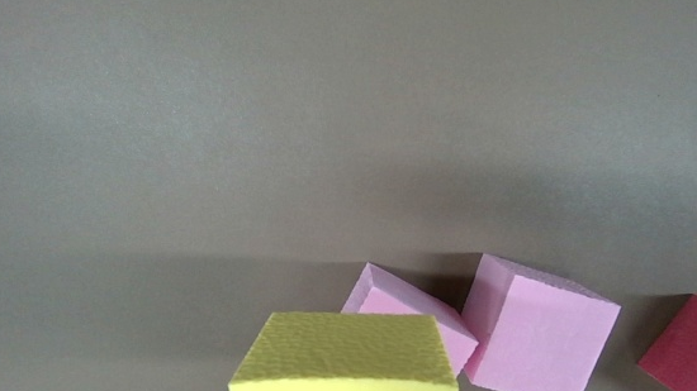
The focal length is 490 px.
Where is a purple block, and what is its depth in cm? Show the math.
Pixel: (541, 327)
Endpoints: (462, 312), (597, 357)
Span in pixels = √((597 - 462)² + (357 - 312)²) = 142 px
Real span ≈ 7.8 cm
Depth = focal length × real span / span in pixels = 490 × 7.8 / 142 = 26.9 cm
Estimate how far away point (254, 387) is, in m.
0.125
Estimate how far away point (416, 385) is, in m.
0.125
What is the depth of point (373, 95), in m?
0.281
